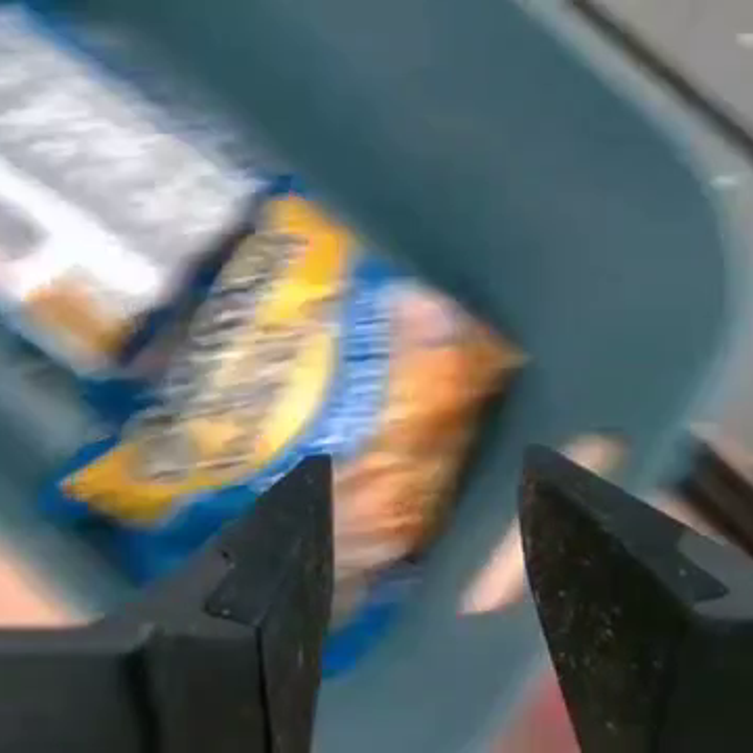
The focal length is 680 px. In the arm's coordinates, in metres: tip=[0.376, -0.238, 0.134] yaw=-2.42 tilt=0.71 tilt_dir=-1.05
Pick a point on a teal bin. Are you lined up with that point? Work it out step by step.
Teal bin: pixel (450, 126)
Going straight down, the gripper lands at: (331, 550)
Gap right in the image ≈ 0.034 m
Gap up in the image ≈ 0.135 m
Image right, in the arm's axes = (cos(yaw), sin(yaw)) = (cos(-2.42), sin(-2.42)) = (-0.751, -0.661)
Image up, in the arm's axes = (-sin(yaw), cos(yaw)) = (0.661, -0.751)
Move = gap right × image right + gap up × image up = 0.034 × (-0.751, -0.661) + 0.135 × (0.661, -0.751) = (0.064, -0.124) m
Target = tip + move = (0.376, -0.238) + (0.064, -0.124) = (0.440, -0.362) m
Length of the move = √(0.064² + (-0.124)²) = 0.140 m
Lined up (within 0.02 m)? 0.140 ≥ 0.02, so no
